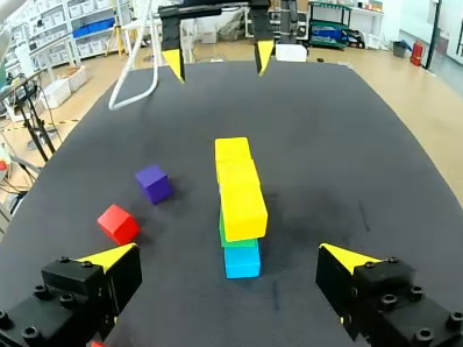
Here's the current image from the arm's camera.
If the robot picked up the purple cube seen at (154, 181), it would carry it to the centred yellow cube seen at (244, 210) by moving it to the right in the frame.
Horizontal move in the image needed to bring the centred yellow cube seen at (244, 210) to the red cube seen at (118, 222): left.
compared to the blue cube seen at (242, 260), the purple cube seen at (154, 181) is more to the left in this shot.
